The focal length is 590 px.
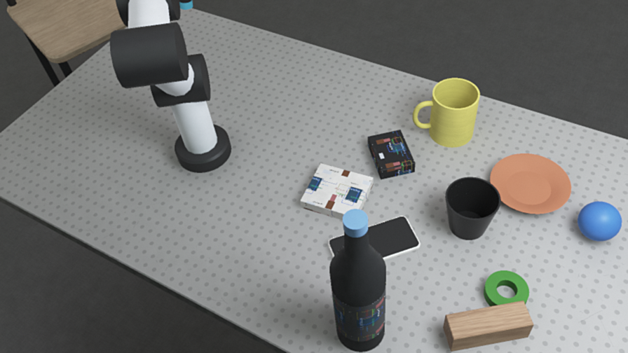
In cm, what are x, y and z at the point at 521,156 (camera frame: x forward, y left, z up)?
(110.0, -38.8, 3.7)

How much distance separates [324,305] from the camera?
958mm

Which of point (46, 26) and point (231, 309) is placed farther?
point (46, 26)

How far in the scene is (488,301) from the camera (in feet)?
3.057

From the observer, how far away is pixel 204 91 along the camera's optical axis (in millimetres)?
1017

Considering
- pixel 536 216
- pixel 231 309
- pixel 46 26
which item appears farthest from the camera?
pixel 46 26

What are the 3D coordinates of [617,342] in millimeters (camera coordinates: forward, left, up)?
(880, -455, -249)

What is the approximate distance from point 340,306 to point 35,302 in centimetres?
134.5

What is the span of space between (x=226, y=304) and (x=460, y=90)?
1.965ft

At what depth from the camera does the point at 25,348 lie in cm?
170.1

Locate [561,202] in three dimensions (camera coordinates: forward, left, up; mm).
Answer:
(1028, -434, -45)

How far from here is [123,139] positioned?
124.2 cm

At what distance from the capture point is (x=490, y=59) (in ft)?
7.654

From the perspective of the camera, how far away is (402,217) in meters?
1.046

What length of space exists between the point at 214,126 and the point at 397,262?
46.8 cm

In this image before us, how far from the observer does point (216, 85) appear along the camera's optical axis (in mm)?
1328

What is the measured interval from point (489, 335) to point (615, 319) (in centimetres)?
20.9

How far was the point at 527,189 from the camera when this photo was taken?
1.068 meters

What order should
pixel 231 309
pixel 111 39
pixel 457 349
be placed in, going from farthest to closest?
pixel 231 309, pixel 457 349, pixel 111 39

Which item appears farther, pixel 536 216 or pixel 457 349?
pixel 536 216

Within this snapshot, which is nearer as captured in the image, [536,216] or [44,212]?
[536,216]

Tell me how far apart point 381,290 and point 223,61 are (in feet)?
2.591

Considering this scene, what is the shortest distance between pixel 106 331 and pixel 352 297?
1.188 metres
